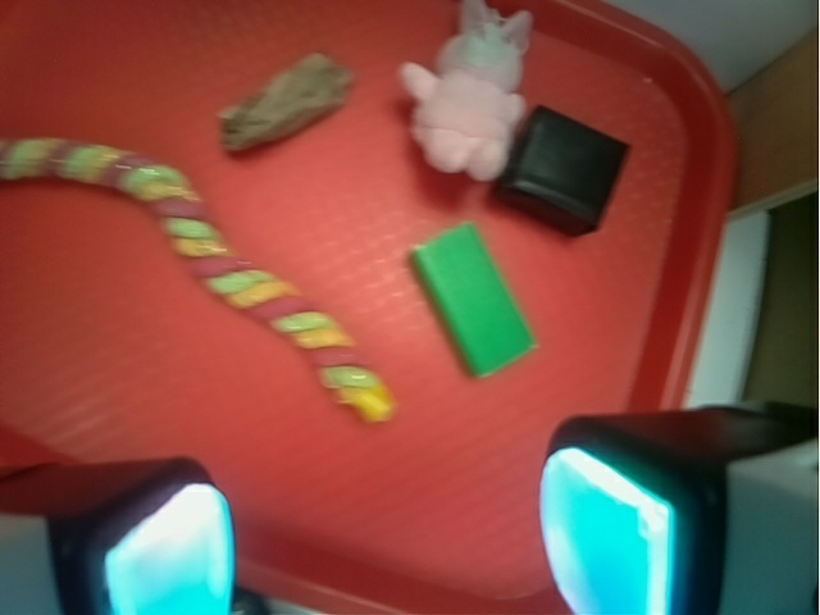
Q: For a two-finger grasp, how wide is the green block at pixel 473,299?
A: Looks like 31 mm.
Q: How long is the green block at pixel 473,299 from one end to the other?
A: That's around 60 mm.
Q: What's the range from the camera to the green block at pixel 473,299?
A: 171 mm.
